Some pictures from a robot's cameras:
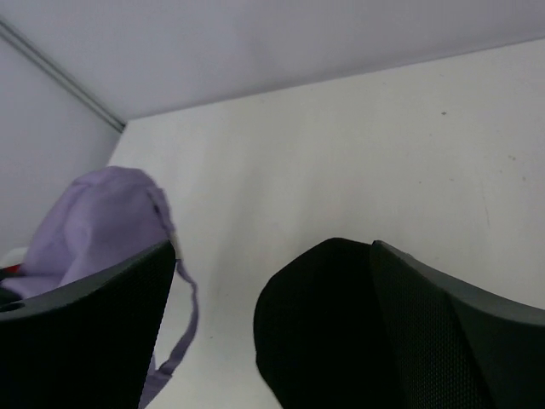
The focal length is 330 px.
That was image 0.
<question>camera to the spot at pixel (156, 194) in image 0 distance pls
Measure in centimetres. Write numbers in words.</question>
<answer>Twenty-four centimetres</answer>
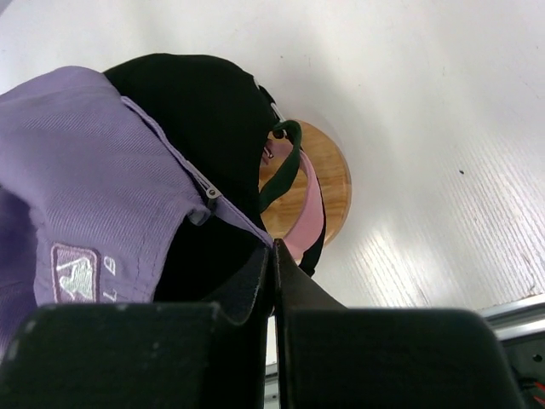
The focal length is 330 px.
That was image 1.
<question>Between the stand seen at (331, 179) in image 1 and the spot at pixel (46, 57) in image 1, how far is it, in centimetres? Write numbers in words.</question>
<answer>Fifty-two centimetres</answer>
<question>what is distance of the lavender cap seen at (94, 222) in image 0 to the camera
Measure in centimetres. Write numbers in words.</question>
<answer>Twenty-one centimetres</answer>
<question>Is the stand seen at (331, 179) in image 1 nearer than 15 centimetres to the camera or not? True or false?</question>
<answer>False</answer>
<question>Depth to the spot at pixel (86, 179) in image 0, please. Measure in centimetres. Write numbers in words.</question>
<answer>Twenty-four centimetres</answer>
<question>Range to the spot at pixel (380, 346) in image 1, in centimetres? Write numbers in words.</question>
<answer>Three centimetres</answer>
